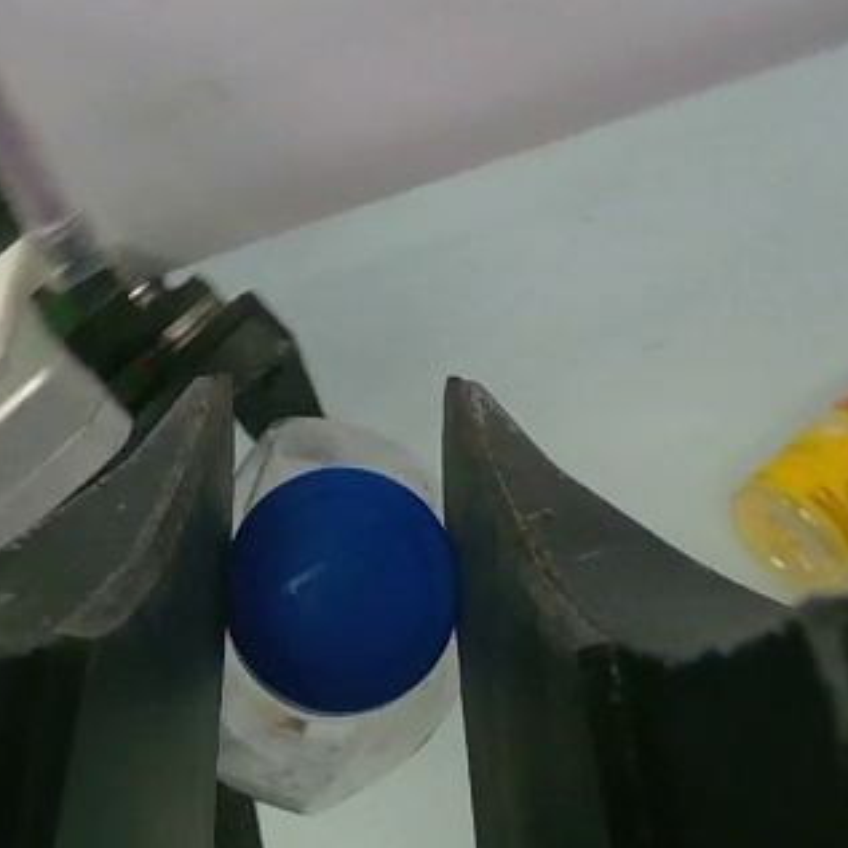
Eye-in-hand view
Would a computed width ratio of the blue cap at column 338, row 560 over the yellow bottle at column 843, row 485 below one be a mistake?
no
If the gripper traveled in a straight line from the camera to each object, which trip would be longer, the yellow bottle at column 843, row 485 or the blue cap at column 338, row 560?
the yellow bottle
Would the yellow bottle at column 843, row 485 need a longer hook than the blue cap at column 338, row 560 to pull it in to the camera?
yes
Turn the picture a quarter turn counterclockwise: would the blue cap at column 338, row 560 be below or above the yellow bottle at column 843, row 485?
below
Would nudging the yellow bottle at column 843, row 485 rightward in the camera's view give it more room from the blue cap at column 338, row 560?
yes
